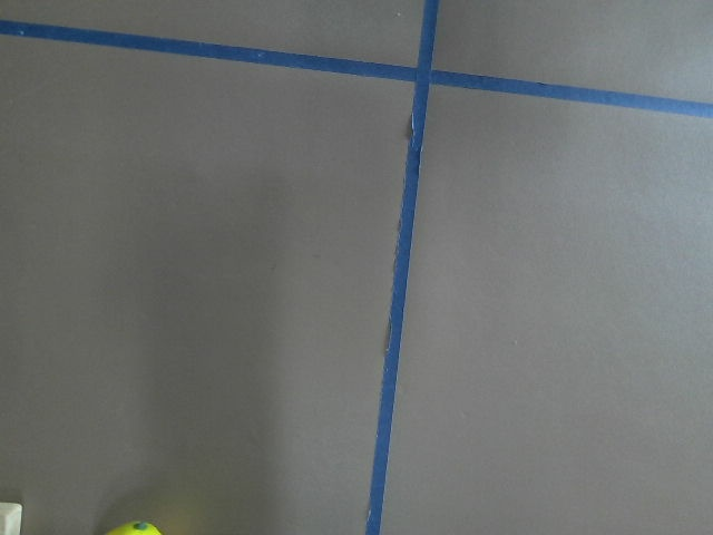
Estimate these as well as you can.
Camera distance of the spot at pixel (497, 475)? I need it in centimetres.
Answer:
38.5 cm
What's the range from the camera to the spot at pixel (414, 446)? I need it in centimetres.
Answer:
38.2 cm
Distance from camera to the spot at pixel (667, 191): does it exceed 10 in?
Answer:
Yes
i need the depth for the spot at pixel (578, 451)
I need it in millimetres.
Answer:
388 mm
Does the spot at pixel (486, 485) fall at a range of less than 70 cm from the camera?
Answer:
Yes
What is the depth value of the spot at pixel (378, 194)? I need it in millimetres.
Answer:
376 mm
